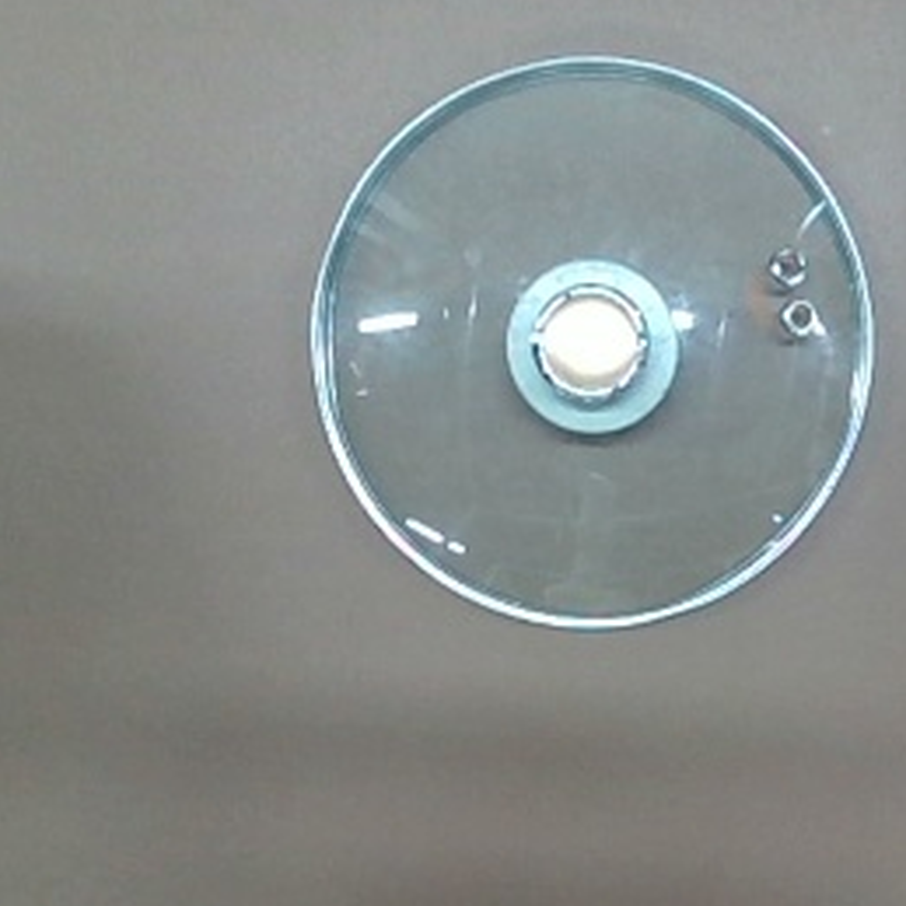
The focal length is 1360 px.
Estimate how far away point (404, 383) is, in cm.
59.1
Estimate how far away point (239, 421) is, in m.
0.594
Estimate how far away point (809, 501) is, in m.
0.598
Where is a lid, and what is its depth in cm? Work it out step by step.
Location: (592, 292)
Opposite edges: (592, 61), (592, 627)
Size in pixels = 627 - 61 = 566 px
Physical size ≈ 24.2 cm
Distance = focal length × physical size / size in pixels = 1360 × 24.2 / 566 = 58.1 cm
